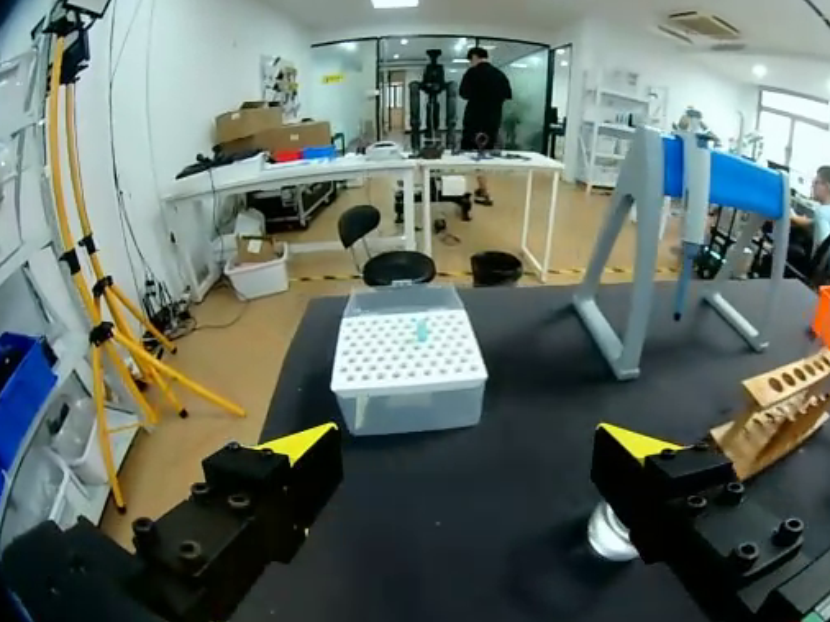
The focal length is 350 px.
Query: How wide is the tip box near (x=407, y=368), so I know how far to open the claw in centimeters? A rough figure will do.
Result: 13 cm.
